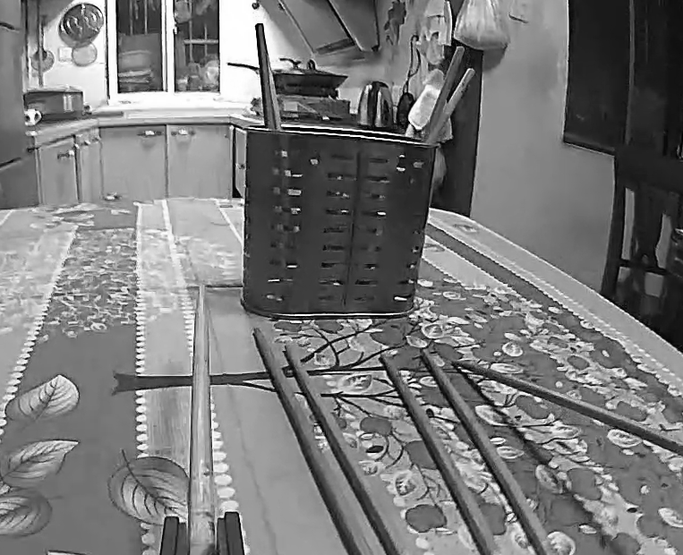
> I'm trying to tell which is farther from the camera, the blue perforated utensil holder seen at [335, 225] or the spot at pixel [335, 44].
the spot at pixel [335, 44]
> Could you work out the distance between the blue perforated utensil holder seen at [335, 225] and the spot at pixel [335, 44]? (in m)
about 2.522 meters
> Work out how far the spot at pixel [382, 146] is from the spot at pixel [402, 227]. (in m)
about 0.066 meters
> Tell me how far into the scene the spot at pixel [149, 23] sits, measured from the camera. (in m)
about 3.357 meters
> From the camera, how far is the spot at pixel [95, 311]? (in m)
about 0.403 meters
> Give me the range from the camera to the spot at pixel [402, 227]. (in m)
about 0.433 meters
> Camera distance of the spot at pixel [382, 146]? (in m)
about 0.405 meters
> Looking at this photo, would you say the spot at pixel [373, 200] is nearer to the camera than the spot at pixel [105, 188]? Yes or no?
yes
